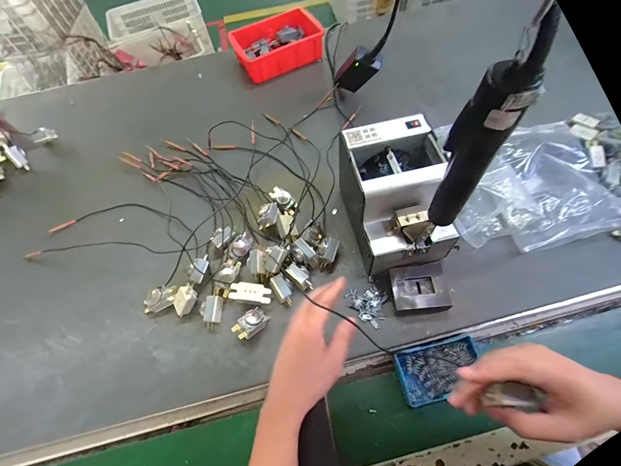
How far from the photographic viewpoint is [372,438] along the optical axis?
1.381 ft

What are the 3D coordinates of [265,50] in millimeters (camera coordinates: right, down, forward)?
(-107, -432, 735)

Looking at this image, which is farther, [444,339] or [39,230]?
[39,230]

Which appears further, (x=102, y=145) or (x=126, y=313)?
(x=102, y=145)

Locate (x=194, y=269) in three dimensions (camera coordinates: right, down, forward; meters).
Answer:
(-0.182, 0.057, 0.490)

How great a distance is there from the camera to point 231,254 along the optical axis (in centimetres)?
50.1

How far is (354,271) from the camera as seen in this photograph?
501mm

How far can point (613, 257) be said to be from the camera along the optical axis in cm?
50.0

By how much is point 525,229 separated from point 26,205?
92.7 centimetres

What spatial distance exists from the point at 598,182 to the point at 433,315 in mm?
387

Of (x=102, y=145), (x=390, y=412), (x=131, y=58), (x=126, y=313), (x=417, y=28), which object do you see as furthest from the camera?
(x=131, y=58)

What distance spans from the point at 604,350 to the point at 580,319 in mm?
48

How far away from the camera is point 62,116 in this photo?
70.4 cm

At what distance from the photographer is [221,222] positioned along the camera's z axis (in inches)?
21.27

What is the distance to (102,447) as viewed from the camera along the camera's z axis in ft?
1.43

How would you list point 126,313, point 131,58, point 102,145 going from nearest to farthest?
point 126,313, point 102,145, point 131,58

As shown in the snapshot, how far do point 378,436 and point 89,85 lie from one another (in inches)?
36.17

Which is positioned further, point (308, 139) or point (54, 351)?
point (308, 139)

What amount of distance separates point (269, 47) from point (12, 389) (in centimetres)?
80.7

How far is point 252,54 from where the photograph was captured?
0.73 meters

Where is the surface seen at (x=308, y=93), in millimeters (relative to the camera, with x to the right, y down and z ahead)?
(-4, -343, 769)

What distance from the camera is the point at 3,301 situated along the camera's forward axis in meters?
0.52

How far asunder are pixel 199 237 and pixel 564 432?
0.52 meters
